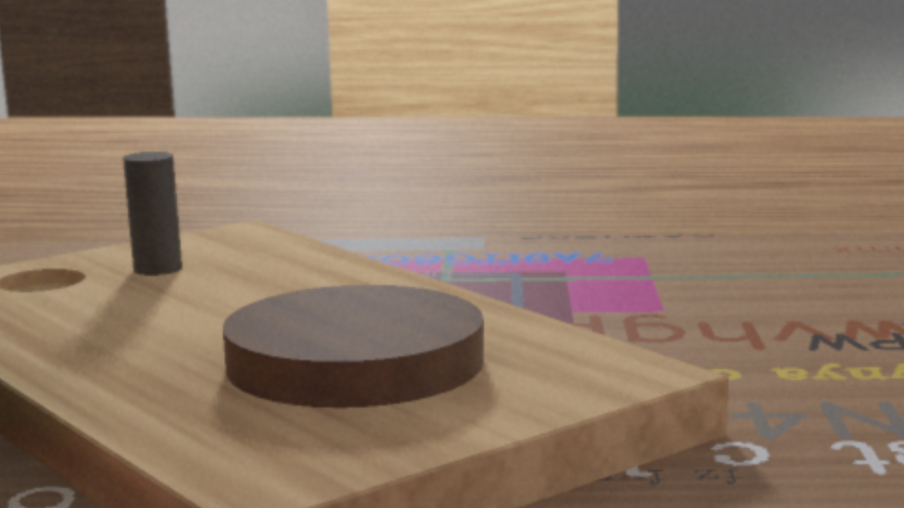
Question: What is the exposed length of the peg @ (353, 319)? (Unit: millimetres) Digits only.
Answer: 8

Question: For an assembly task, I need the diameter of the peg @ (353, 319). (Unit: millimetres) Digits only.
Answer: 47

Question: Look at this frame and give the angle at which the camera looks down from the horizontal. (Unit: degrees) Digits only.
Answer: 15

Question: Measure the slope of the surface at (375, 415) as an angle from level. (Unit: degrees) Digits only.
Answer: 1

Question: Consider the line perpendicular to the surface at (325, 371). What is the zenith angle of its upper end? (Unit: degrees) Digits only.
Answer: 90

